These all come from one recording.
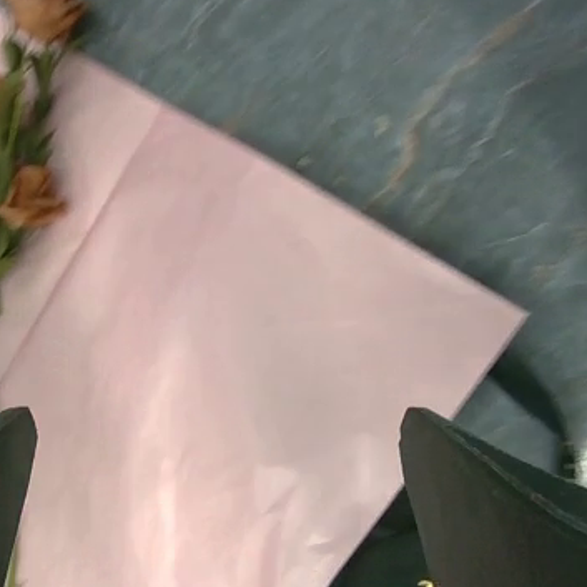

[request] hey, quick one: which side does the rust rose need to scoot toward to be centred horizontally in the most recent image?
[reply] right
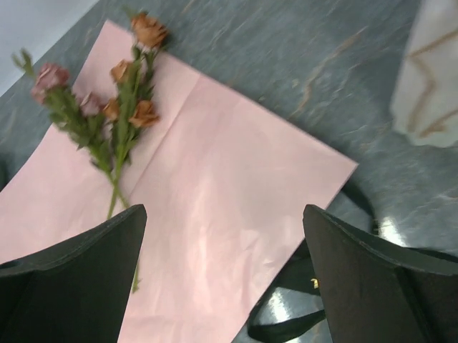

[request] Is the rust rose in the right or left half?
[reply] left
